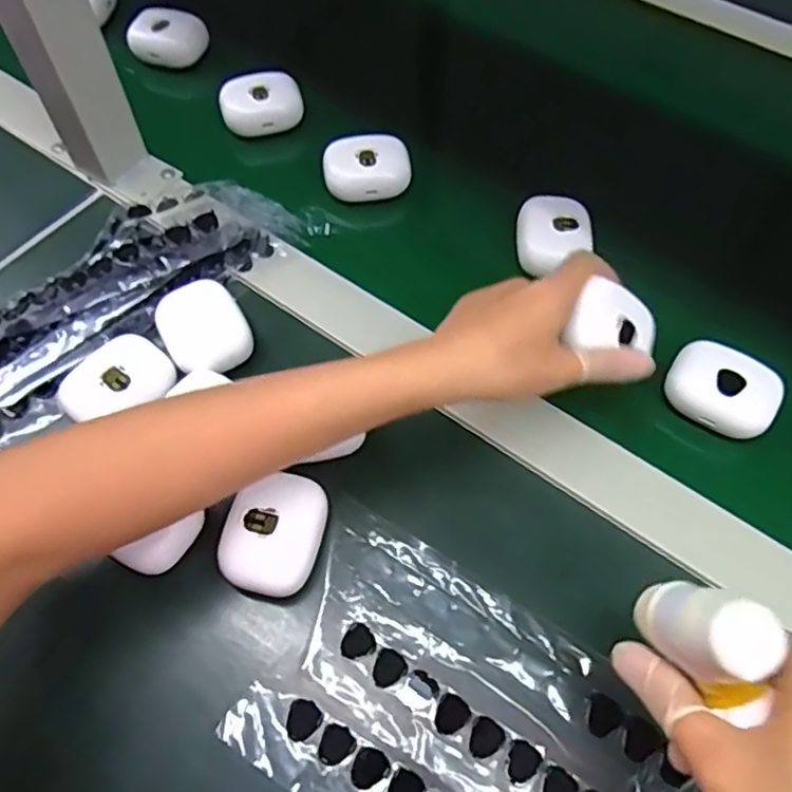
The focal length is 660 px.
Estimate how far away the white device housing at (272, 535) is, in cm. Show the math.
Opposite edges: (293, 474), (253, 594)
True span ≈ 6.3 cm
Span in the image = √((293 − 253)² + (594 − 474)²) = 126 px
Distance from the camera = focal length × true span / span in the image = 660 × 6.3 / 126 = 33.0 cm
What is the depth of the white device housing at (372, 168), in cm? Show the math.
Opposite edges: (322, 168), (411, 168)
True span ≈ 6.2 cm
Span in the image = 411 − 322 = 89 px
Distance from the camera = focal length × true span / span in the image = 660 × 6.2 / 89 = 46.0 cm
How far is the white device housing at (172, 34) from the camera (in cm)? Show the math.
Opposite edges: (126, 38), (209, 38)
True span ≈ 6.8 cm
Span in the image = 209 − 126 = 83 px
Distance from the camera = focal length × true span / span in the image = 660 × 6.8 / 83 = 54.1 cm
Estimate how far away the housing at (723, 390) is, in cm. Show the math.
Opposite edges: (672, 363), (776, 416)
True span ≈ 6.6 cm
Span in the image = √((776 − 672)² + (416 − 363)²) = 117 px
Distance from the camera = focal length × true span / span in the image = 660 × 6.6 / 117 = 37.2 cm
